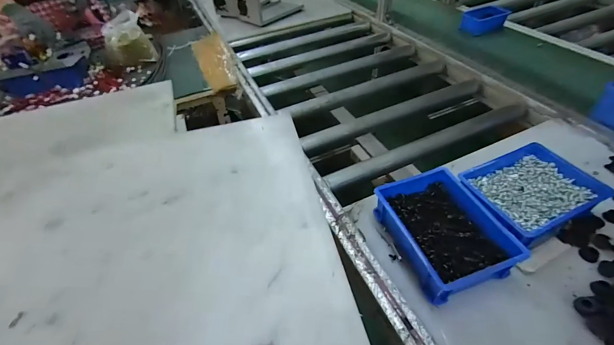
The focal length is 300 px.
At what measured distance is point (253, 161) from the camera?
21.72 inches

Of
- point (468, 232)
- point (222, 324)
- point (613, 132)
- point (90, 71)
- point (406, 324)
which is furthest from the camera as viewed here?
point (90, 71)

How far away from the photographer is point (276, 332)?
13.40 inches

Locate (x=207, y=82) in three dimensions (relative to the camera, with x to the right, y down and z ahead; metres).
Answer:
(-0.331, -0.299, 0.985)

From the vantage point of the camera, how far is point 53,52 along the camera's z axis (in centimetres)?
103.1

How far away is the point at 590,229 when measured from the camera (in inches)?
19.18

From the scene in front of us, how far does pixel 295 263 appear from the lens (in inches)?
15.72

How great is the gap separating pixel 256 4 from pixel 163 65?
1.480ft

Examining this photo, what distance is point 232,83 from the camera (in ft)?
3.243

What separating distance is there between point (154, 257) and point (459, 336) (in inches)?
17.56

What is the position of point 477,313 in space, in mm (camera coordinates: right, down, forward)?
(245, 203, 425)

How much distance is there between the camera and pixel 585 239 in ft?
1.582

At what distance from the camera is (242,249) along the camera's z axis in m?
0.427

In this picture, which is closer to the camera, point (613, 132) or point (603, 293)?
point (603, 293)

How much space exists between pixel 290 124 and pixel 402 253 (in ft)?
1.088

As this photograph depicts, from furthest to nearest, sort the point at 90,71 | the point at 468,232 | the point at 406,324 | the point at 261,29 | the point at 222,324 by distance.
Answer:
the point at 261,29
the point at 90,71
the point at 468,232
the point at 406,324
the point at 222,324

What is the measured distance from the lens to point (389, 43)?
116.5 centimetres

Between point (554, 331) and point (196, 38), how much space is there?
1.445 m

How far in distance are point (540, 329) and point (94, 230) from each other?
2.164ft

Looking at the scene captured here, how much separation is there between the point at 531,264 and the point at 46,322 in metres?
0.678

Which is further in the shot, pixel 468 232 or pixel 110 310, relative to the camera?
pixel 468 232

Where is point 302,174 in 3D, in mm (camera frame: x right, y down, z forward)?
(-8, 4, 514)
